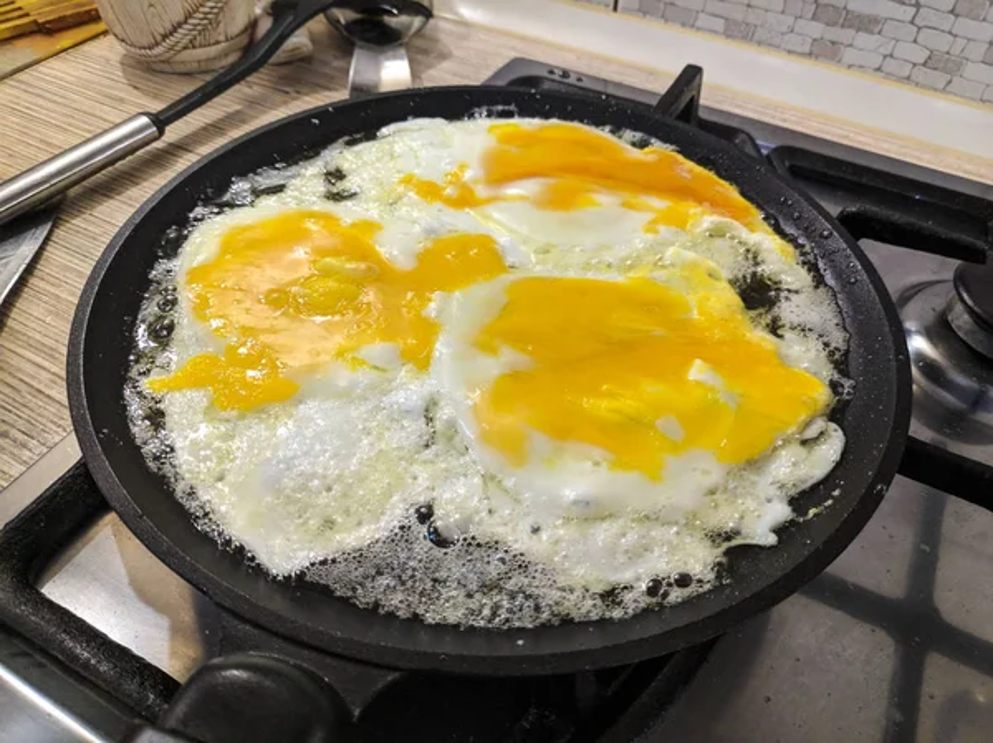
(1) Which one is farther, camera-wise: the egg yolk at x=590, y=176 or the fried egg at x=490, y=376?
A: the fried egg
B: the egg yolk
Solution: B: the egg yolk
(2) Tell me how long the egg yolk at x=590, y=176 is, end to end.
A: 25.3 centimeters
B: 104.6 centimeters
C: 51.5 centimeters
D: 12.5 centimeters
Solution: D: 12.5 centimeters
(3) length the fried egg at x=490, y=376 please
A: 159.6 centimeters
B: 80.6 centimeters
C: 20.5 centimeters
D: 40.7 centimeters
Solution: C: 20.5 centimeters
